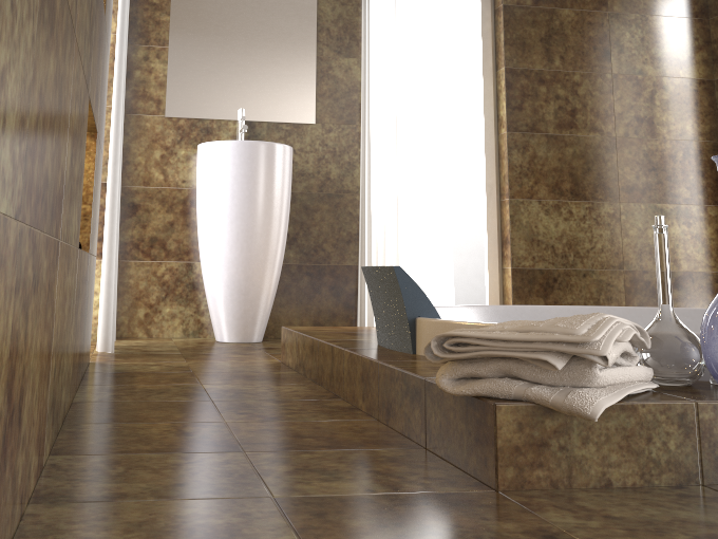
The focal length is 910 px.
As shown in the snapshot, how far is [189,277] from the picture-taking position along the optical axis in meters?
4.51

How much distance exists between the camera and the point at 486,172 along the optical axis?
16.4 feet

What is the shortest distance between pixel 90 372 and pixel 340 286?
1.94 meters

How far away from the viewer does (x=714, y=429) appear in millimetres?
1552

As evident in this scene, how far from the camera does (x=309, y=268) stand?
4.66 metres

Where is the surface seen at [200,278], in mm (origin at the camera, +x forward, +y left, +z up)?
(4524, 774, -41)

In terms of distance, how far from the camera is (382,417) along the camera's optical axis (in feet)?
6.81

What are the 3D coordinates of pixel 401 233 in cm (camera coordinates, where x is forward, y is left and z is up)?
(472, -22, 19)

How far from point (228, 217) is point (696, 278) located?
263 centimetres

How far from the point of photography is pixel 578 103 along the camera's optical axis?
502 centimetres

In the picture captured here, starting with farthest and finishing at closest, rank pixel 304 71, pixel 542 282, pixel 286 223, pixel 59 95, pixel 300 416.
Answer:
pixel 542 282 > pixel 304 71 > pixel 286 223 > pixel 300 416 > pixel 59 95

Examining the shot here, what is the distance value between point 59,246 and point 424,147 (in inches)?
135

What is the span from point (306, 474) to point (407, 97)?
3448mm

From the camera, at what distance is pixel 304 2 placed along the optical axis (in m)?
4.64

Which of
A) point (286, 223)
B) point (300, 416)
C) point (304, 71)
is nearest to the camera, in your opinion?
point (300, 416)

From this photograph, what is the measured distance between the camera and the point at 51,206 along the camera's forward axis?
132 cm

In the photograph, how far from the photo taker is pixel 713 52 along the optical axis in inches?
205

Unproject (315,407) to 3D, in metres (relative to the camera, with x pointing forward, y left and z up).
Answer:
(2.28, 0.11, -0.32)

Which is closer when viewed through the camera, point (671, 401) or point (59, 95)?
point (59, 95)

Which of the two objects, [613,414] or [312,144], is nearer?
[613,414]

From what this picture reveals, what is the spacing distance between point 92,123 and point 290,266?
7.24 feet

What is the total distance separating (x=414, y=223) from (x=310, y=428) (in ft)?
9.34
